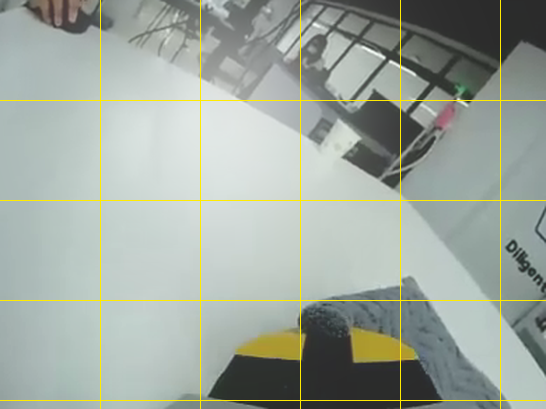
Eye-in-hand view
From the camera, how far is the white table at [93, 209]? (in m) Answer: 0.170
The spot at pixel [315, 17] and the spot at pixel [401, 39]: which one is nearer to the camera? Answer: spot at pixel [401, 39]
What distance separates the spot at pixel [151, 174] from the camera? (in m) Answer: 0.238
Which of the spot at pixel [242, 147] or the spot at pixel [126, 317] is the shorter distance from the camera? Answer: spot at pixel [126, 317]
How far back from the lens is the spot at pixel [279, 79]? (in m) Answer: 2.503
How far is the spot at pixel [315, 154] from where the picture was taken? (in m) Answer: 0.640
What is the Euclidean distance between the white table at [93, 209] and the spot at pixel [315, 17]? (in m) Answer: 6.717
